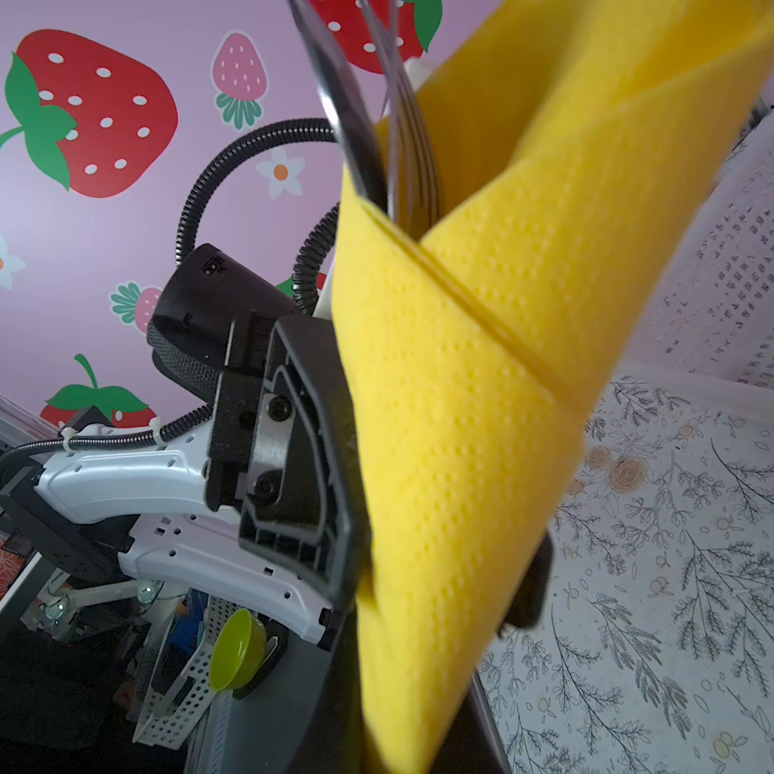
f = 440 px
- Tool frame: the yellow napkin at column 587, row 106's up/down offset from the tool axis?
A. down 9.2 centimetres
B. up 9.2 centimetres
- B
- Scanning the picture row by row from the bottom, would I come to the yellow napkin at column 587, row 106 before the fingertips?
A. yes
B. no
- B
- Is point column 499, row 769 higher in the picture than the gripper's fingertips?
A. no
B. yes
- A
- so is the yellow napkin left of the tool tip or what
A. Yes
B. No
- B
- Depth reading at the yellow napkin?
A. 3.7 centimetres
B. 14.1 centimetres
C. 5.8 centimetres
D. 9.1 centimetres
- C
